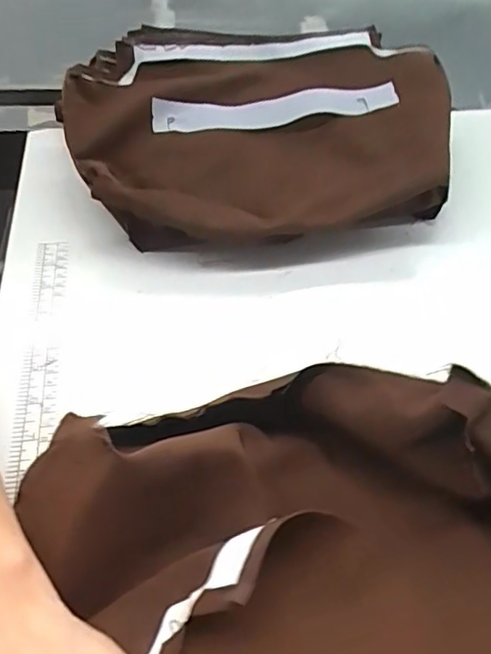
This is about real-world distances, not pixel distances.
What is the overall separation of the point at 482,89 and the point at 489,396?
716mm

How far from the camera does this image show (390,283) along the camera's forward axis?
44.7cm

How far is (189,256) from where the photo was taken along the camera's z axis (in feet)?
1.434

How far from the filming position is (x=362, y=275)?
43.7cm

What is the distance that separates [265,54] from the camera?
0.536 metres

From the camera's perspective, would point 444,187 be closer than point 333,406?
No

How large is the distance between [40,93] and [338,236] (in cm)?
50.4

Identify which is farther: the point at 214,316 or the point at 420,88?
the point at 420,88

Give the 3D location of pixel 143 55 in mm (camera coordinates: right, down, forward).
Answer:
(-91, -241, 515)

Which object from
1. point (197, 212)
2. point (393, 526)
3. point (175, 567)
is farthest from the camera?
point (197, 212)

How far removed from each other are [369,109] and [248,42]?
13.5cm

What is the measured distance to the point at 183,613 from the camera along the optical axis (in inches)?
8.92

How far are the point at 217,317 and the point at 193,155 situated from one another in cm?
13.3

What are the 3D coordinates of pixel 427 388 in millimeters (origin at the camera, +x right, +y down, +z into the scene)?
(92, 31, 295)

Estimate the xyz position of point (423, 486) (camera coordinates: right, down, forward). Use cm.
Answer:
(8.8, 7.9, 28.8)

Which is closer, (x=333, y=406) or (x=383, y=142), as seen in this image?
(x=333, y=406)

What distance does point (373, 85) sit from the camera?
1.669ft

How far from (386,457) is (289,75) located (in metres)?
0.365

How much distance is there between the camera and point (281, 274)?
0.426 metres

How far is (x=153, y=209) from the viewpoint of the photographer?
41.6 cm

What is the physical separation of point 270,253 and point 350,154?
4.32 inches

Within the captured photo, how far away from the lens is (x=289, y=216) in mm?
431

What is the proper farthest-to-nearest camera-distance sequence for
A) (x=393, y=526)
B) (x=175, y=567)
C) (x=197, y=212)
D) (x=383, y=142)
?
(x=383, y=142)
(x=197, y=212)
(x=393, y=526)
(x=175, y=567)
